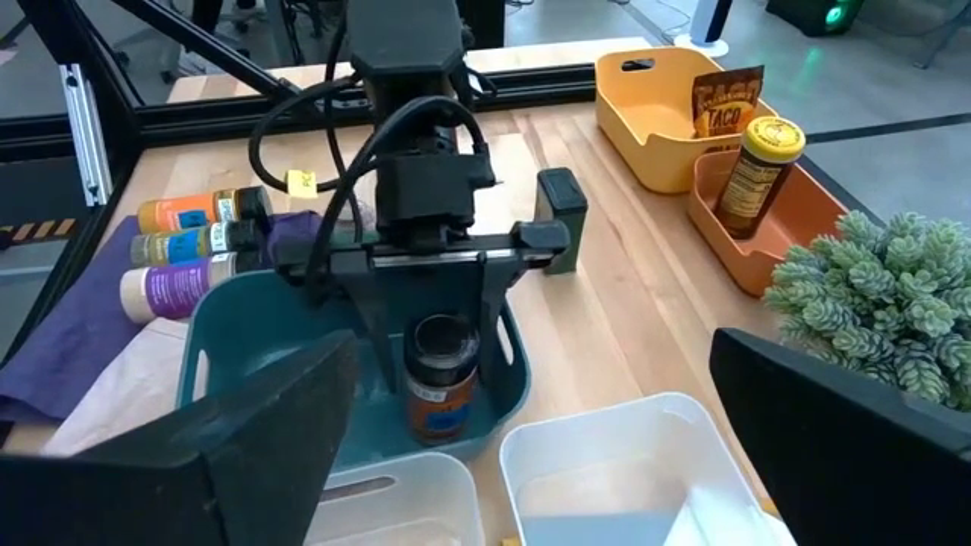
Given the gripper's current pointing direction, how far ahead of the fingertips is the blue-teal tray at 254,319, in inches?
9.2 in.
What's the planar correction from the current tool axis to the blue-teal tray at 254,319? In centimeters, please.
Go 18.4 cm left and 10.3 cm down.
